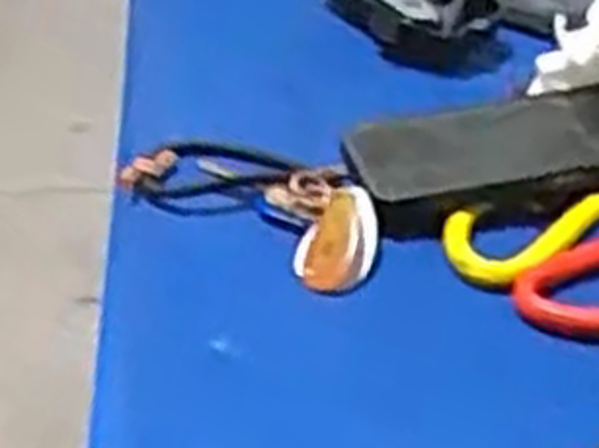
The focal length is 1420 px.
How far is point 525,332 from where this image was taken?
573 mm

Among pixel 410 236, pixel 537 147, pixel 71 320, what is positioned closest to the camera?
pixel 410 236

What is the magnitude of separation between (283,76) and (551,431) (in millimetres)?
542

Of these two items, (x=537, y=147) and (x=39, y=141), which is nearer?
(x=537, y=147)

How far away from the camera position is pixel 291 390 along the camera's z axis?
0.56 metres

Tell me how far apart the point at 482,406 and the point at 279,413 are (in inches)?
3.04

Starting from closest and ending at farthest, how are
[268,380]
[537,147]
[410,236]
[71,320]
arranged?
1. [268,380]
2. [410,236]
3. [537,147]
4. [71,320]

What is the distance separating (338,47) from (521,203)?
378 millimetres

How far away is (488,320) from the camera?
58.0cm

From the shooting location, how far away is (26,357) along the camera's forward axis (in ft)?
5.48

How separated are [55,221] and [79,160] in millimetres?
81

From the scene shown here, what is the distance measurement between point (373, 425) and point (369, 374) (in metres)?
0.03

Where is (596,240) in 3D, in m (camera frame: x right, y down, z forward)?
(0.126, 0.007, 0.605)

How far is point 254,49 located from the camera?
1.04 meters

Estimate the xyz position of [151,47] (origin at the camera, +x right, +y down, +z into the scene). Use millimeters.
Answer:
(-118, -140, 1121)

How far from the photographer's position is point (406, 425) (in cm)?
53.3

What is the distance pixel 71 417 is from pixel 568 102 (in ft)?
3.27

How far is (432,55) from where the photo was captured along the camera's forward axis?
739mm

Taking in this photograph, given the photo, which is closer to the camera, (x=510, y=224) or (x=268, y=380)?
(x=268, y=380)

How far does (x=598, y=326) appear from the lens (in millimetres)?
572

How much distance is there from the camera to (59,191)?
174.7 cm

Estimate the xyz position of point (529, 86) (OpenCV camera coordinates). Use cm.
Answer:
(11.4, -6.8, 70.6)
